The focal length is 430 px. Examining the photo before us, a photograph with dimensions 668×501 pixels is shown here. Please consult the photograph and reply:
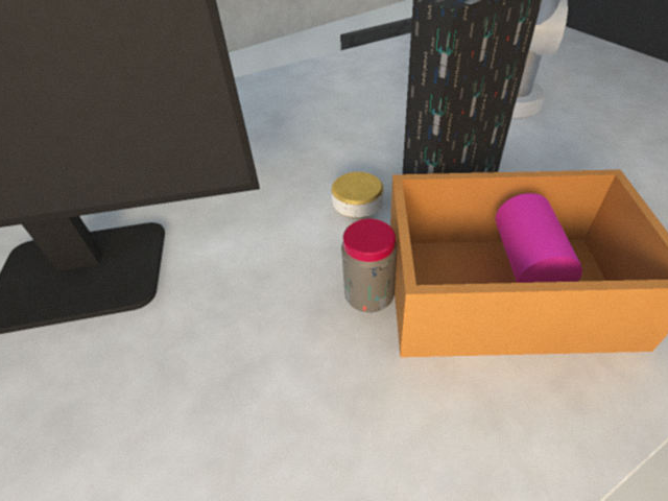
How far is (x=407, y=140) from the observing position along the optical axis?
1.947 ft

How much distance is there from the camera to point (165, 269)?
62.8 centimetres

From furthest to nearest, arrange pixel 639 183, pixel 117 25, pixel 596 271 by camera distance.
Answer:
pixel 639 183 → pixel 596 271 → pixel 117 25

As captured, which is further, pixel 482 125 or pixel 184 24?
pixel 482 125

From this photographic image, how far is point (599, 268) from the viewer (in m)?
0.571

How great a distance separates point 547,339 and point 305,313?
29.4cm

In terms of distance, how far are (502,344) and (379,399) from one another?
0.154 metres

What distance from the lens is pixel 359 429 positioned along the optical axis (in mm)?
447

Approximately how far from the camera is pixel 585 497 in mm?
385

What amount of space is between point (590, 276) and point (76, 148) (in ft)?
2.164

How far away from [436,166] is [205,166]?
0.306 metres

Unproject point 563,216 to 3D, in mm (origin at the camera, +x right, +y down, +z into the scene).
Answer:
(324, -48, 582)

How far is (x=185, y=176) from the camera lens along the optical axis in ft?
1.780

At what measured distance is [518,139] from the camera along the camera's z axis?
2.676 ft

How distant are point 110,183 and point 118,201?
29 millimetres

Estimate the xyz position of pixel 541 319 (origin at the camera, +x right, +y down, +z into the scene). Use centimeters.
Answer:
(22.2, 7.4, 44.2)

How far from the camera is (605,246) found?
0.554 m

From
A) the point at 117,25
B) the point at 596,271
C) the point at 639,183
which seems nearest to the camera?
the point at 117,25

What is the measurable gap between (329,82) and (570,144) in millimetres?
561

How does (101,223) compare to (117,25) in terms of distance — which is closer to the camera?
(117,25)

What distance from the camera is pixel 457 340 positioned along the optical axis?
0.474 meters

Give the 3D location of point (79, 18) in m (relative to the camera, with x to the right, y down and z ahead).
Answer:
(-0.233, -0.214, 0.408)
